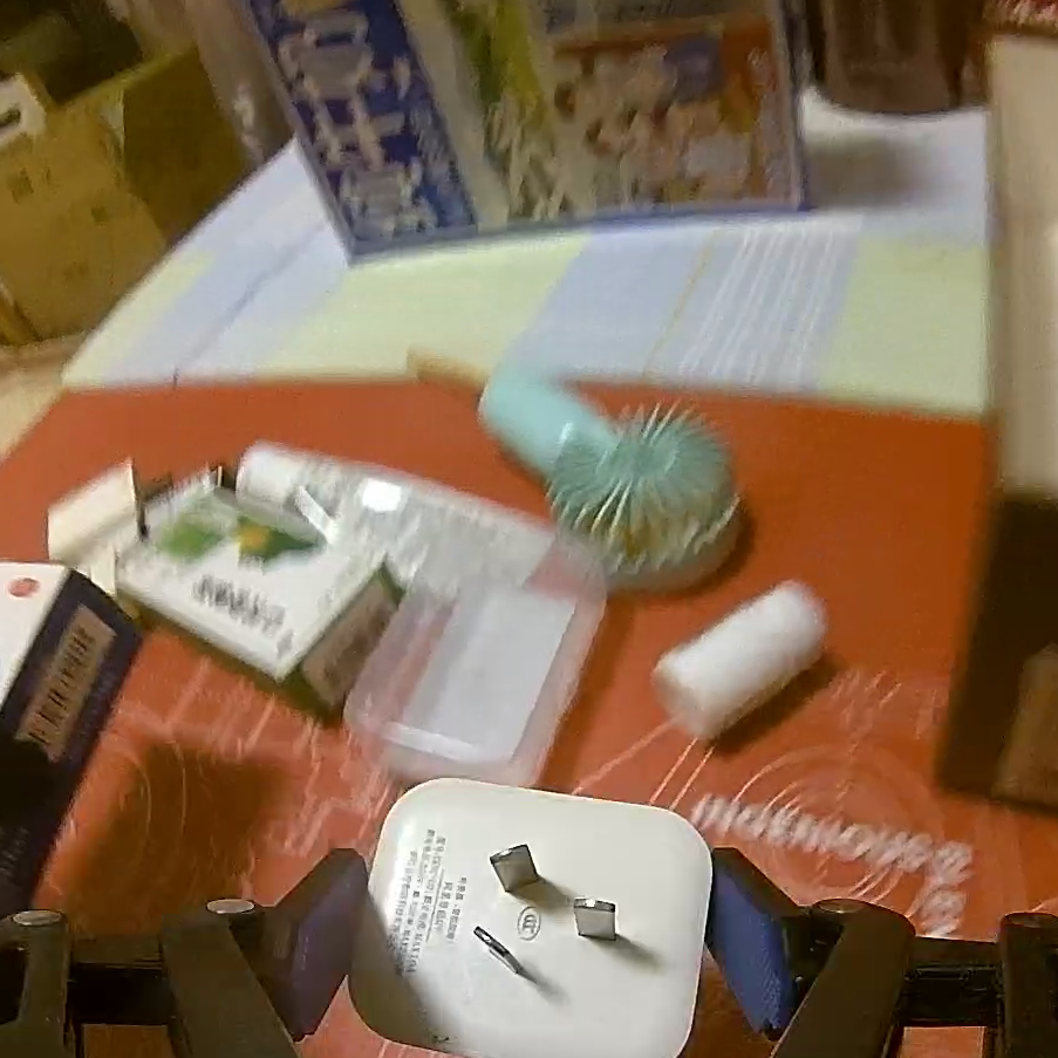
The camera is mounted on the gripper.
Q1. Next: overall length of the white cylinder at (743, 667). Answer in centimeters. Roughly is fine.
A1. around 5 centimeters

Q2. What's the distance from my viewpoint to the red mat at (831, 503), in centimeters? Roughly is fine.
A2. around 30 centimeters

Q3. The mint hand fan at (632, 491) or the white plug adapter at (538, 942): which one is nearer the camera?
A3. the white plug adapter

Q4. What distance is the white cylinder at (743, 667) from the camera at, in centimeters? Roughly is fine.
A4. around 24 centimeters

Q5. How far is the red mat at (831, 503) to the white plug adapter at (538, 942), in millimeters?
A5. around 227 millimeters

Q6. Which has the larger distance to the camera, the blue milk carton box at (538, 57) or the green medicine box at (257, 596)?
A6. the blue milk carton box

